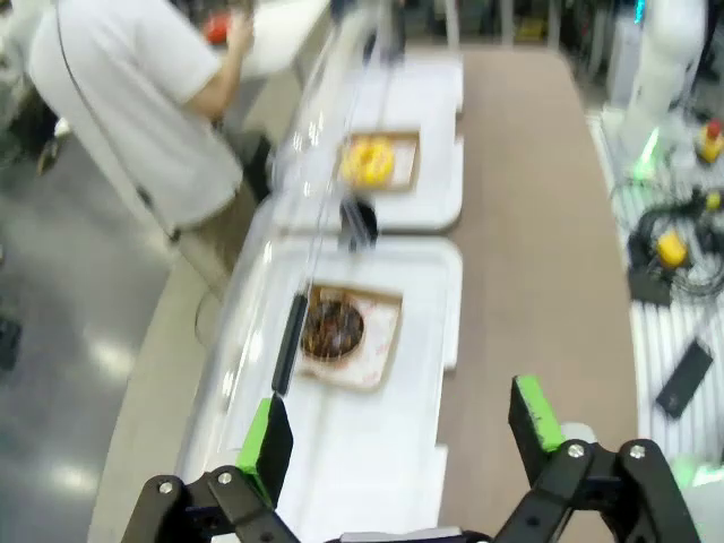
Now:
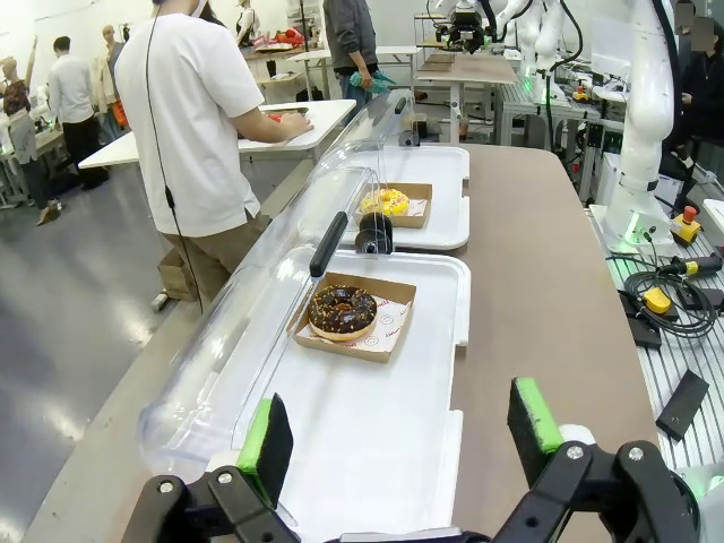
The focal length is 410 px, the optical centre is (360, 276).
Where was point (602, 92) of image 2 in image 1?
out of view
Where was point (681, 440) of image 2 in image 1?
[677, 422]
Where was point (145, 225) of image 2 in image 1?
hidden
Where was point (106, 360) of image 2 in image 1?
[133, 305]
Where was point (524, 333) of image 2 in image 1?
[518, 336]
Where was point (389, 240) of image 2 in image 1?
[372, 229]
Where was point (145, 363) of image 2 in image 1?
[169, 302]
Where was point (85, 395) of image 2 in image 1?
[120, 346]
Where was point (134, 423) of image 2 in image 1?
[171, 366]
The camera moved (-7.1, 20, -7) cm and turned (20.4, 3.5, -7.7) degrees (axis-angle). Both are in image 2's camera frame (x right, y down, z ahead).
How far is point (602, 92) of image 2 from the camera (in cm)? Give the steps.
In image 1: out of view, so can't triangulate
Depth: about 198.6 cm
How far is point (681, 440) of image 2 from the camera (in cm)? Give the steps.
In image 1: (677, 422)
Lens distortion: too large to triangulate
Depth: about 47.9 cm
